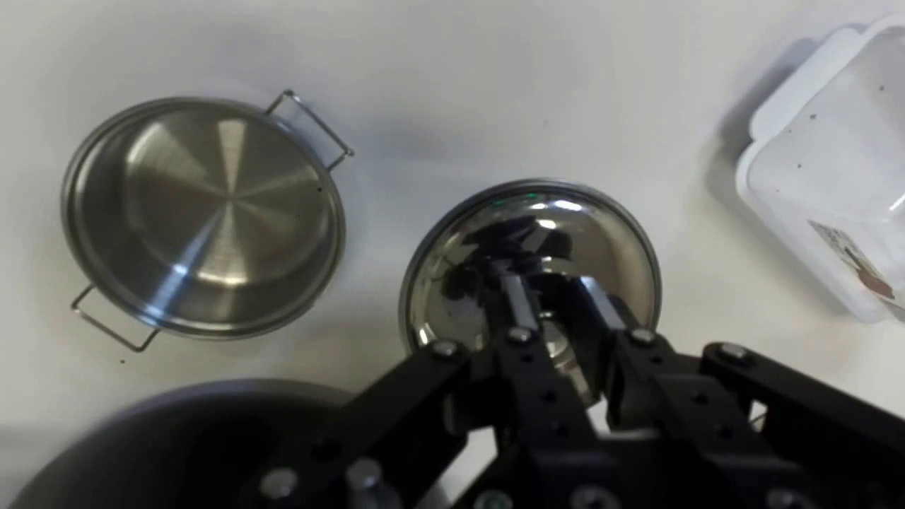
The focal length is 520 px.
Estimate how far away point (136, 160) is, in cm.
20.9
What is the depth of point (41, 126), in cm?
21.1
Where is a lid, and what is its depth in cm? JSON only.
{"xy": [601, 243], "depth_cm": 19.0}
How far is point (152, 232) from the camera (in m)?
0.223
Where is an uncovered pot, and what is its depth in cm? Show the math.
Position in the image: (206, 213)
Opposite edges: (203, 98), (203, 336)
Size in pixels = 336 − 98 = 238 px
Physical size ≈ 10.2 cm
Depth = focal length × physical size / size in pixels = 520 × 10.2 / 238 = 22.3 cm
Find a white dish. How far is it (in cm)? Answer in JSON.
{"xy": [827, 162], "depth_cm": 25.9}
